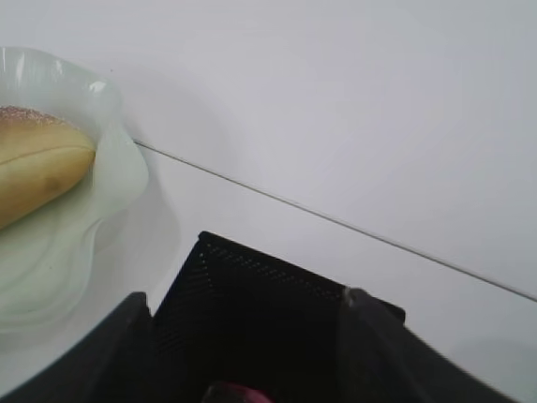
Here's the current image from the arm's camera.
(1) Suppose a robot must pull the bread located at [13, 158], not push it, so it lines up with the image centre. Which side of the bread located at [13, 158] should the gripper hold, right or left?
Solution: right
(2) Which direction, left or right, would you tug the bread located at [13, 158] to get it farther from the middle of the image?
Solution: left
